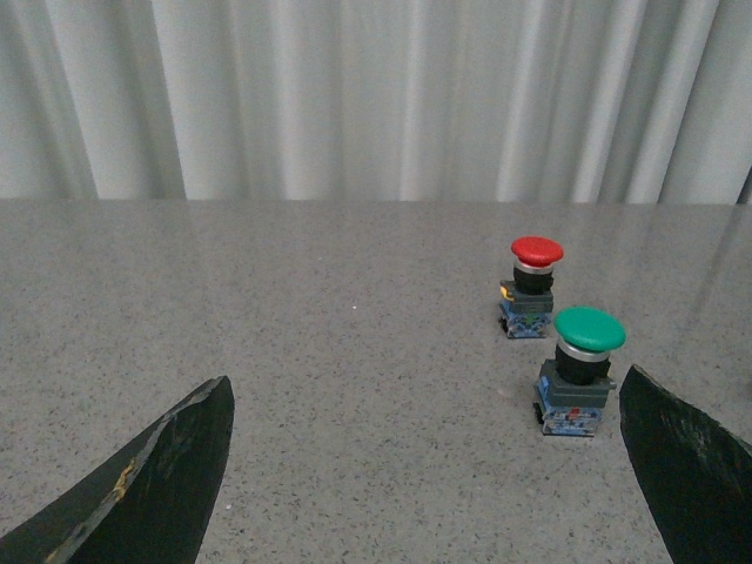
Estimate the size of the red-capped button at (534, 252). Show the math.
Physical size ≈ 3.7 cm
Edge pixels: (512, 252), (563, 252)
Size in pixels = 563 − 512 = 51 px
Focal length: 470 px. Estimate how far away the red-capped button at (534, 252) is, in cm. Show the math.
Distance from the camera = focal length × physical size / size in pixels = 470 × 3.7 / 51 = 34.1 cm
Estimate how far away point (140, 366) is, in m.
0.340
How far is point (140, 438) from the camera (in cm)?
7.6
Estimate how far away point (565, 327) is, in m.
0.266
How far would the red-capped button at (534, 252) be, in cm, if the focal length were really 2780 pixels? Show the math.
Distance from the camera = focal length × physical size / size in pixels = 2780 × 3.7 / 51 = 201.7 cm
